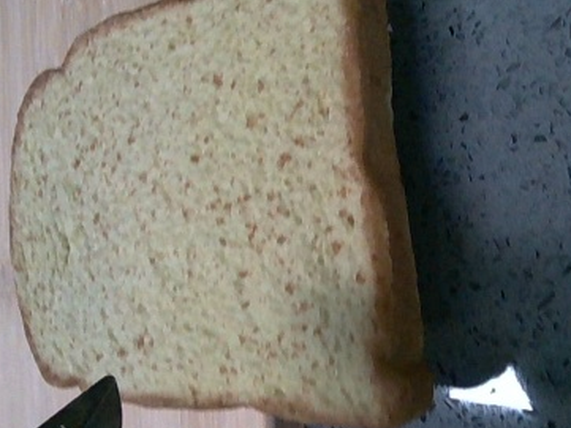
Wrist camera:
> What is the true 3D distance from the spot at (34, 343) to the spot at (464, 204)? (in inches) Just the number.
5.6
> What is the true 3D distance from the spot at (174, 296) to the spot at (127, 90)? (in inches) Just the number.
2.3
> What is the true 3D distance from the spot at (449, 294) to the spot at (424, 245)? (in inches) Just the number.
0.5
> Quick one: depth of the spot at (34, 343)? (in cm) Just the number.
20.2
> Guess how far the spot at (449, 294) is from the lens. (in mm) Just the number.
146
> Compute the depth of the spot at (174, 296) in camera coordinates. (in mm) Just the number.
162
